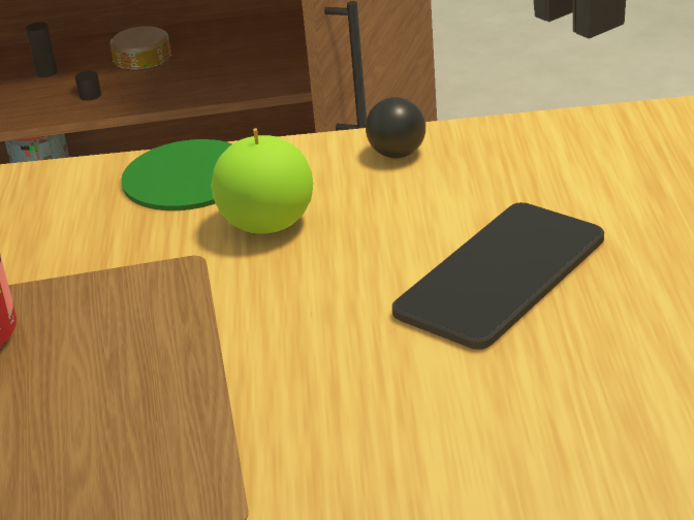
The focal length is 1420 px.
Q1. camera to the coaster near column 174, row 175 distance pls
Use metres.
A1. 1.000 meters

Q2. At what distance from the camera does the ball near column 396, row 127 appear? Use metres.
A2. 0.975 meters

Q3. Measure the phone near column 498, row 274 to the spot at pixel column 504, row 0, straight line. Use metres.
A3. 1.932 meters

Q4. Based on this photo, what's the distance between the spot at pixel column 478, row 231 and the coaster near column 174, row 175? Use metres.
A4. 0.231 meters

Q5. dist the ball near column 396, row 127 to the spot at pixel column 57, row 4? Use metres.
A5. 1.284 meters

